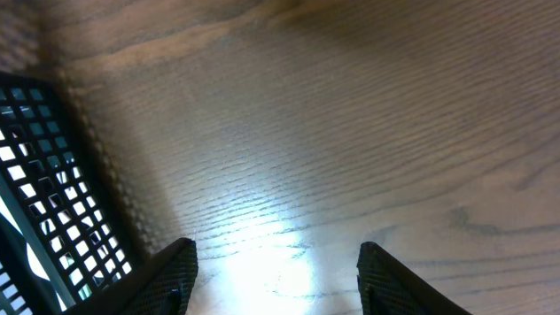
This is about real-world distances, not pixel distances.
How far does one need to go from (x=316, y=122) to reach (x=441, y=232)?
0.140m

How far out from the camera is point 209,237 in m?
0.247

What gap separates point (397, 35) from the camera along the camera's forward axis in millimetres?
207

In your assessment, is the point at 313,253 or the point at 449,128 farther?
the point at 313,253

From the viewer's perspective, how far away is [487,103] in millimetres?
215

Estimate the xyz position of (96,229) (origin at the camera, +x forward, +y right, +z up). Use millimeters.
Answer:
(211, -137, -54)

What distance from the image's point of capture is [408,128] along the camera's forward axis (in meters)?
0.221

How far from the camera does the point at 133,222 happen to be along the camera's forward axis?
24.6cm

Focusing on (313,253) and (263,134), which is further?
(313,253)

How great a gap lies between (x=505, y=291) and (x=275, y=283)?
20.0 cm

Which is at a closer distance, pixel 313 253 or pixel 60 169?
pixel 60 169

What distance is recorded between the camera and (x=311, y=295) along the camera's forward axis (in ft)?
0.846

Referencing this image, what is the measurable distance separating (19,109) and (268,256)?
0.685 feet

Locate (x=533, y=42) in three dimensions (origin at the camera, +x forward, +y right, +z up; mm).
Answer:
(205, 180, 82)

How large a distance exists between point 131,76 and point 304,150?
0.146 meters

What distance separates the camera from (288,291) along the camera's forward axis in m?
0.258

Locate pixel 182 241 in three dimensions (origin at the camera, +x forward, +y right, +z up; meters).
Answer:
(0.086, -0.030, -0.025)

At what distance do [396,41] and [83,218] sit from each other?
259 millimetres

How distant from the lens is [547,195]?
0.230 meters

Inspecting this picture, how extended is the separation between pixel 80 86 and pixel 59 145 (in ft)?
0.165

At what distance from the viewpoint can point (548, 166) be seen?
22.4 cm
